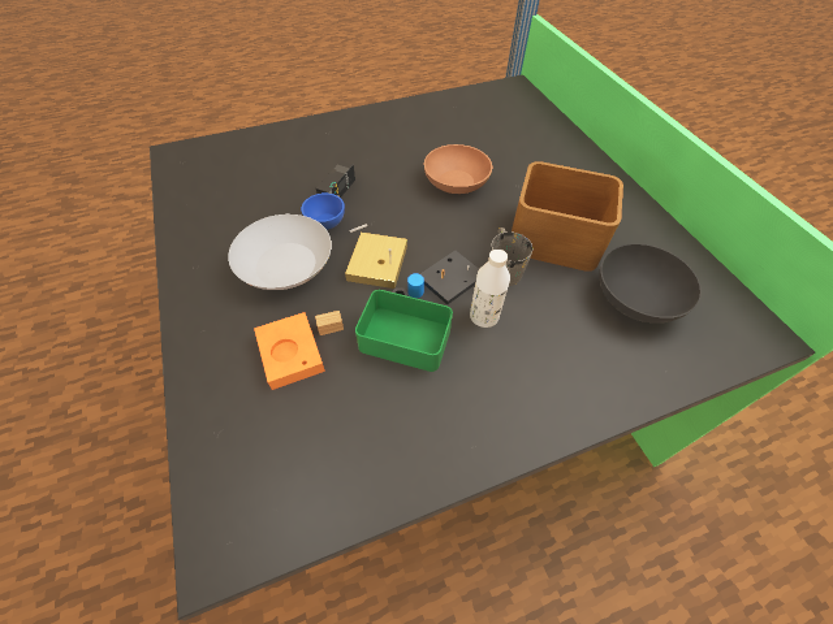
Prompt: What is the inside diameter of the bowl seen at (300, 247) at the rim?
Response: 21 centimeters.

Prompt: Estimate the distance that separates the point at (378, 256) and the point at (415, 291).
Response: 12 centimeters.

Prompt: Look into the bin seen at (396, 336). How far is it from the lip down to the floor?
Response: 6 centimeters.

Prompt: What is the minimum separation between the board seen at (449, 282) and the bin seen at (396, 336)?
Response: 5 centimeters.

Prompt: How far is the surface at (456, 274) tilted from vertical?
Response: 90°.

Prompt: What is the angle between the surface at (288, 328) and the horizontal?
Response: 0°.

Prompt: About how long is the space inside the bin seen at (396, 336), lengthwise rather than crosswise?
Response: 15 centimeters.

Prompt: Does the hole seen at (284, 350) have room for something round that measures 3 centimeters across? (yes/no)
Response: Yes.

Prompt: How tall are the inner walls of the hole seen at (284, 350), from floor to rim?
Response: 1 centimeter.

